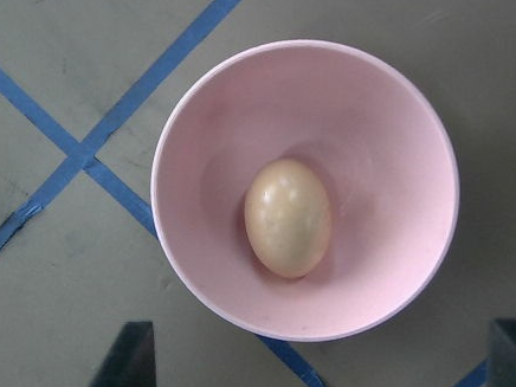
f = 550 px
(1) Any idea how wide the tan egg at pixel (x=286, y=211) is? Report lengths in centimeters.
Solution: 4 centimeters
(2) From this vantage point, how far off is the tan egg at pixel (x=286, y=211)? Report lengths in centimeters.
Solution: 26 centimeters
